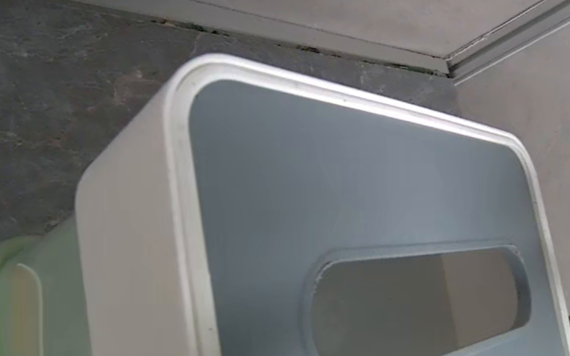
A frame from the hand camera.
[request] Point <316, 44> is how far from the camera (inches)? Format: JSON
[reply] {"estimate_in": 21.9}
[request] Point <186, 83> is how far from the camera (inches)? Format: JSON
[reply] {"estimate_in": 4.4}
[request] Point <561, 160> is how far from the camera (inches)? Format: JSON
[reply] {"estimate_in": 26.3}
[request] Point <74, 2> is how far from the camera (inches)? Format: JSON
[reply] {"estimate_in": 15.7}
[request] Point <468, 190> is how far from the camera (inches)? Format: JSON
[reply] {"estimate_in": 6.8}
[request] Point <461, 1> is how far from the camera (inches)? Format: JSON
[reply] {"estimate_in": 23.7}
